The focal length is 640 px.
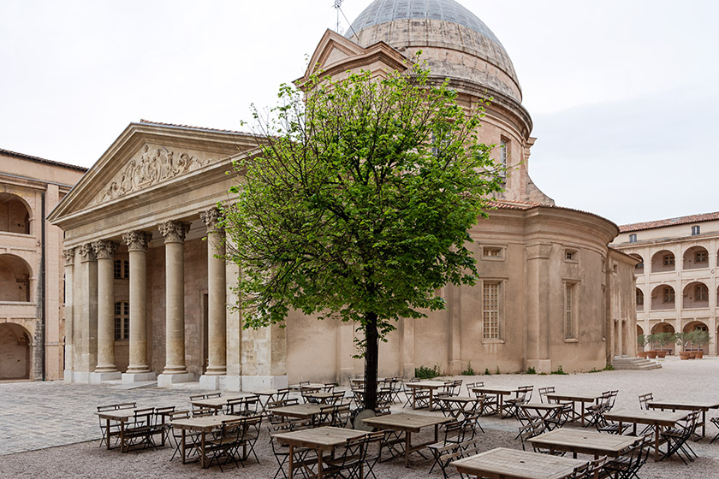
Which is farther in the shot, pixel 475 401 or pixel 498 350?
pixel 498 350

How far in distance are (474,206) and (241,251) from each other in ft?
16.0

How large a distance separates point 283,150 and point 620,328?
28556 millimetres

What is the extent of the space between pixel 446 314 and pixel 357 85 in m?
15.1

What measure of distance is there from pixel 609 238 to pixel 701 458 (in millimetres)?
22543

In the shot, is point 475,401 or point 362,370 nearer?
point 475,401

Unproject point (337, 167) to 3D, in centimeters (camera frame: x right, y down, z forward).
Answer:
(-41, -137, 1215)

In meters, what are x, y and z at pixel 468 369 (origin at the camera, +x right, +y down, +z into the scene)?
(4.45, 5.29, 26.22)

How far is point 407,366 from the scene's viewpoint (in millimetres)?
24375

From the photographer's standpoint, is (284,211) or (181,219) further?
(181,219)

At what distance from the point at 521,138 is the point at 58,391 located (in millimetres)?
25147

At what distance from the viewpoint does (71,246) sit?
30844mm

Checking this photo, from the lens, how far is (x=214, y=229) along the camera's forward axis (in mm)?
21297

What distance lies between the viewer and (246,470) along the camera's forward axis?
10133 mm

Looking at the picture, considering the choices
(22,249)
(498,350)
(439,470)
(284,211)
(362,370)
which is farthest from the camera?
(22,249)

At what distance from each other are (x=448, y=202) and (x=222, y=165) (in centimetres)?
1153

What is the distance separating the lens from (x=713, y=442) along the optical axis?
11570mm

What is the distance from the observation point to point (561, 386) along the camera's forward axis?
21297mm

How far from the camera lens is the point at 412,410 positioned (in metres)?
16.1

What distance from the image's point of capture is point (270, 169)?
1303 cm

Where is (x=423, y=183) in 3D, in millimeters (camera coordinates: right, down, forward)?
(1193, -1049, 12016)

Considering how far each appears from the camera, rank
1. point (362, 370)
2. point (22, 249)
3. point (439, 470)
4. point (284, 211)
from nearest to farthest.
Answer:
point (439, 470) < point (284, 211) < point (362, 370) < point (22, 249)

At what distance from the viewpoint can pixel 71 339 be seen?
3084 cm
